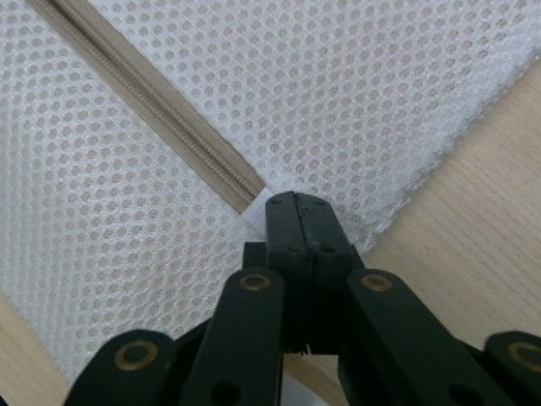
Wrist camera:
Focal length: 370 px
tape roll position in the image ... Not in the image
